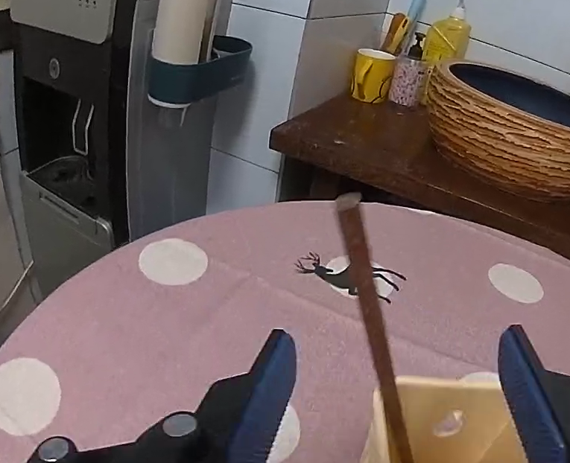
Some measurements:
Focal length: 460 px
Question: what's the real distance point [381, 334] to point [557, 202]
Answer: 26.2 in.

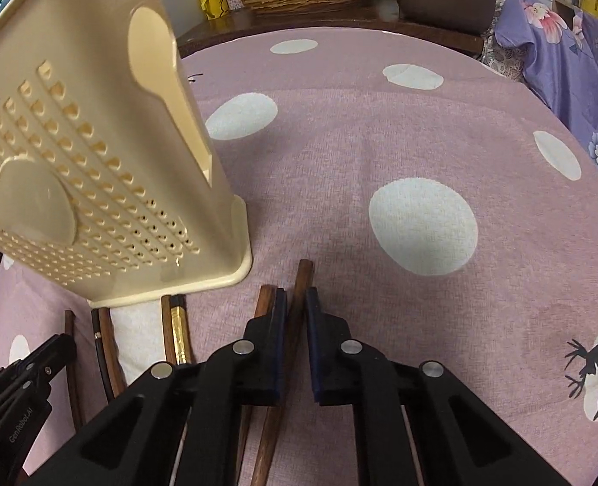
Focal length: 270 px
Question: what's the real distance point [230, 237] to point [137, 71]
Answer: 3.6 in.

